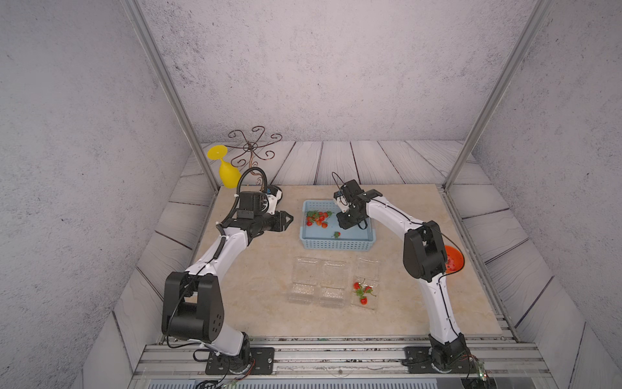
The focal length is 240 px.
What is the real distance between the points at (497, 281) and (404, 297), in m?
0.382
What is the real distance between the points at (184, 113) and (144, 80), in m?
0.191
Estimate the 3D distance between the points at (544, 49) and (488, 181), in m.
0.447
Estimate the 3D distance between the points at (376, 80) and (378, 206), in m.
0.484
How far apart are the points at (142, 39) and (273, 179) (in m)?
0.692
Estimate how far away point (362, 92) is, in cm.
92.0
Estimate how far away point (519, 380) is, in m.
0.717
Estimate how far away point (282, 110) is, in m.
0.973
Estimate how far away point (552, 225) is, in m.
0.715
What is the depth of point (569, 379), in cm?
66.5
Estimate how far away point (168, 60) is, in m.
0.831
